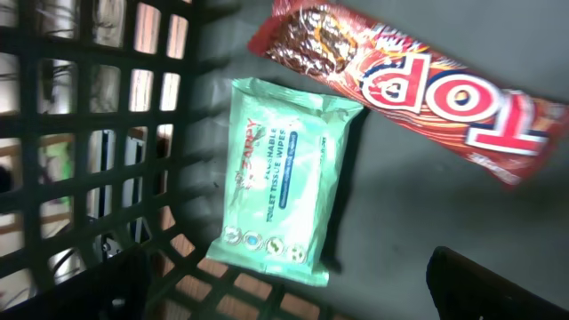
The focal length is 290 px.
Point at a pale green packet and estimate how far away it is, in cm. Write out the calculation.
Pixel: (289, 123)
Endpoints: (262, 272), (298, 91)
Span in the image = sqrt((298 - 262)**2 + (272 - 91)**2) = 185 px
Actual span ~ 12.2 cm
Distance = focal length * actual span / span in the image = 290 * 12.2 / 185 = 19.1 cm
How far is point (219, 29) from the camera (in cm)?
19.5
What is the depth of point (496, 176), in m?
0.163
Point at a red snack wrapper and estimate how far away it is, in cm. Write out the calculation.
Pixel: (496, 124)
Endpoints: (390, 117), (427, 45)
Span in the image = sqrt((427 - 390)**2 + (117 - 45)**2) = 81 px
Actual span ~ 4.1 cm
Distance = focal length * actual span / span in the image = 290 * 4.1 / 81 = 14.7 cm
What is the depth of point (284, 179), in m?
0.180
